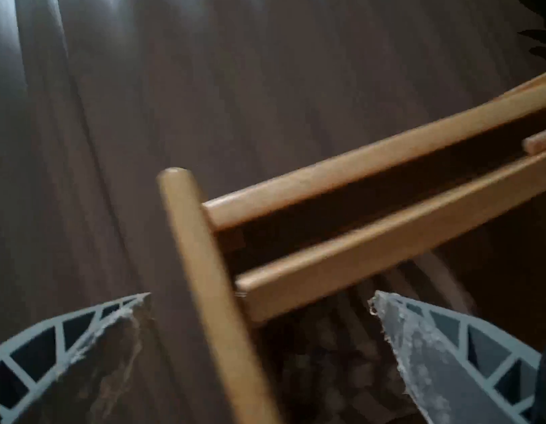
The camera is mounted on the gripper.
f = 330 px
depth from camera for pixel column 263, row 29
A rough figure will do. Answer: It's about 1055 millimeters away.
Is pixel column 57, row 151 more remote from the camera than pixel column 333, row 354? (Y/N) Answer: Y
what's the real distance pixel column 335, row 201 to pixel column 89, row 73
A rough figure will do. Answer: About 1091 millimeters.
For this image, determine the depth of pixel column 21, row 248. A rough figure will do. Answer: 871 millimeters from the camera.
